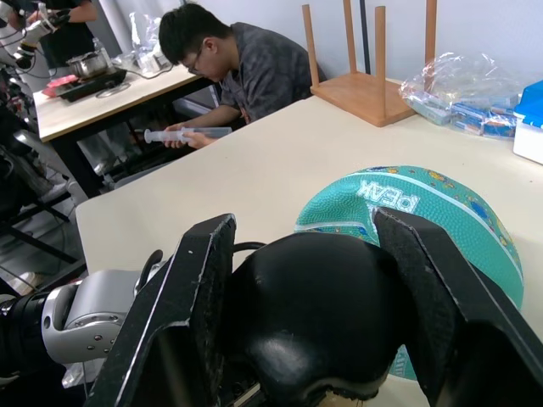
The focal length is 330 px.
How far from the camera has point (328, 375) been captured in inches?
2.43

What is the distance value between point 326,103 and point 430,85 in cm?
26.2

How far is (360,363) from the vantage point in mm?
63

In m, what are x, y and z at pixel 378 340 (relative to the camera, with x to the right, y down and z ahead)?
(0.021, 0.027, 0.066)

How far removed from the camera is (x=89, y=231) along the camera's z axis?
614mm

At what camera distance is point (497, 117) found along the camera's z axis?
0.539m

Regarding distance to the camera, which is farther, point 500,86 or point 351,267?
point 500,86

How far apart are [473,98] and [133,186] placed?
685mm

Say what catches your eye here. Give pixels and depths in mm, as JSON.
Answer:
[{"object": "person", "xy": [242, 64], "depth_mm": 1088}]

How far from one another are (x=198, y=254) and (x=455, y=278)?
0.163 ft

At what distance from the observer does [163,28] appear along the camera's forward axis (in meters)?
1.045

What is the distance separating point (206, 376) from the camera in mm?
62

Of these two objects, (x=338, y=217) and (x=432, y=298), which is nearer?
(x=432, y=298)

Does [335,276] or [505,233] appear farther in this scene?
[505,233]

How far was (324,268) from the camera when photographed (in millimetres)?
74

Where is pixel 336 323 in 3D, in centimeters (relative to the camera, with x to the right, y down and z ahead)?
(1.3, 2.4, 6.6)

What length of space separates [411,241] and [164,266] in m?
0.052

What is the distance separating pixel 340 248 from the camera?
0.080 meters
